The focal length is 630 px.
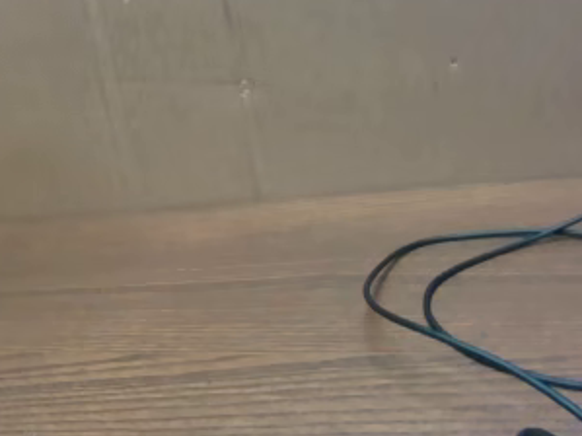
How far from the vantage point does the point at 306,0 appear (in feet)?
1.88

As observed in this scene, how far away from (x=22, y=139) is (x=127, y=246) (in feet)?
0.63

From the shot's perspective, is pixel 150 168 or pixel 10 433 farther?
pixel 150 168

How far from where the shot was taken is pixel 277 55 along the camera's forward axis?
23.47 inches

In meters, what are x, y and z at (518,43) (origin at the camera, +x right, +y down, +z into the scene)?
(0.188, -0.146, 0.563)

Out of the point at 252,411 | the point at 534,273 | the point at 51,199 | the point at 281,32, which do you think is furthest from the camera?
the point at 51,199

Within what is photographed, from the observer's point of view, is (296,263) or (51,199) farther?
(51,199)

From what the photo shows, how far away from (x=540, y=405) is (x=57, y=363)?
1.034ft

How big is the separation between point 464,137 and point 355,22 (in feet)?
0.47

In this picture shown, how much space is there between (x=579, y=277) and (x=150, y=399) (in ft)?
0.98

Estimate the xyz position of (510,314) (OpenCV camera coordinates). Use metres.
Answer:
(0.140, 0.063, 0.431)

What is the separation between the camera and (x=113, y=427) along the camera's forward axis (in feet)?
1.23

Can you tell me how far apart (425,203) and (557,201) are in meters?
0.11

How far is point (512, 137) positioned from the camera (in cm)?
59.6

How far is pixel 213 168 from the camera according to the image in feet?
2.15

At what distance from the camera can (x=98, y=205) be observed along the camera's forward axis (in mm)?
697

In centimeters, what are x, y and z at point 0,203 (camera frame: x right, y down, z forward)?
(-34.8, -1.8, 71.7)

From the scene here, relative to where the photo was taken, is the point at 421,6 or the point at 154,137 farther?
the point at 154,137

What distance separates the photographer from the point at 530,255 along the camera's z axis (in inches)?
19.44

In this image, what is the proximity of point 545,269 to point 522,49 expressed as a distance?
0.20 m

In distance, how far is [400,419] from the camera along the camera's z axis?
1.167 feet

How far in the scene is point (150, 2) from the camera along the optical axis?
0.59 metres

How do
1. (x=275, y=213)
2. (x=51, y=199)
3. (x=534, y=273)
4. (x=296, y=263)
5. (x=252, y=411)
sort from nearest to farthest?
(x=252, y=411) < (x=534, y=273) < (x=296, y=263) < (x=275, y=213) < (x=51, y=199)
